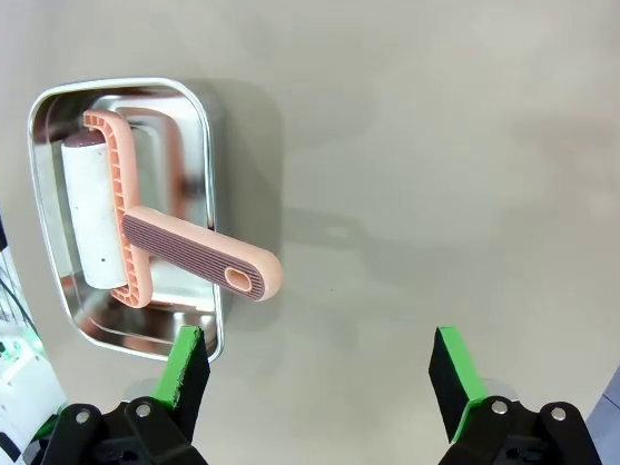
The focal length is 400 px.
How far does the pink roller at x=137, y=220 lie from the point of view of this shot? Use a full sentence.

The pink roller at x=137, y=220 is at a depth of 22.0 centimeters.

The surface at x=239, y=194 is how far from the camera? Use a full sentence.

The camera is separated from the surface at x=239, y=194 by 26.4 centimeters.

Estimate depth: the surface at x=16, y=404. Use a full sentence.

The camera is separated from the surface at x=16, y=404 by 48.9 centimeters.

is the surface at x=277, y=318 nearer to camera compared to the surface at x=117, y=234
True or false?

False

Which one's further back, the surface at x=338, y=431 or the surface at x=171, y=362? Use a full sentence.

Of the surface at x=338, y=431 and the surface at x=171, y=362, the more remote from the camera is the surface at x=338, y=431.

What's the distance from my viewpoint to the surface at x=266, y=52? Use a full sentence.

The camera is separated from the surface at x=266, y=52 by 22.4 centimeters.

